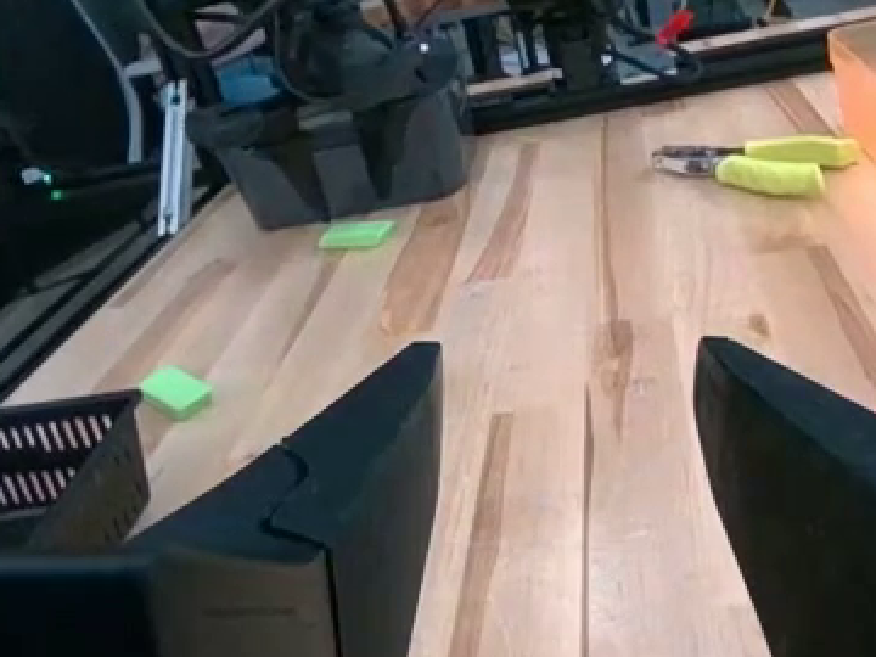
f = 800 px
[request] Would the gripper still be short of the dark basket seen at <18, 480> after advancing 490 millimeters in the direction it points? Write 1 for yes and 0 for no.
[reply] 0
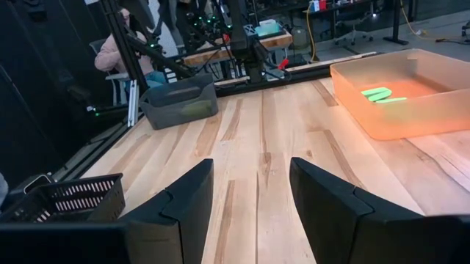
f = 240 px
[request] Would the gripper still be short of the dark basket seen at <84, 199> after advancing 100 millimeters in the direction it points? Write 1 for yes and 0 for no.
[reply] 1
